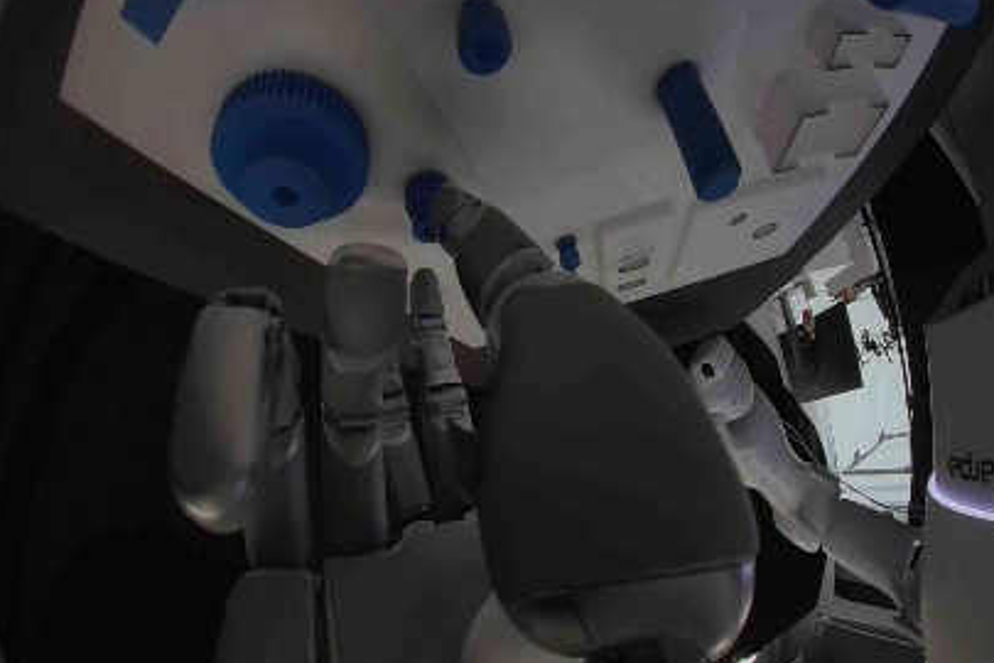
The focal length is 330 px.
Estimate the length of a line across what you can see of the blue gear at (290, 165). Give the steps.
True size: about 5.1 cm
Opposite edges: (290, 69), (290, 227)
Size in the image = 227 - 69 = 158 px
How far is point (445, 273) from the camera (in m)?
0.224
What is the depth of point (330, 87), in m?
0.093
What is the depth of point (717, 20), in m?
0.072
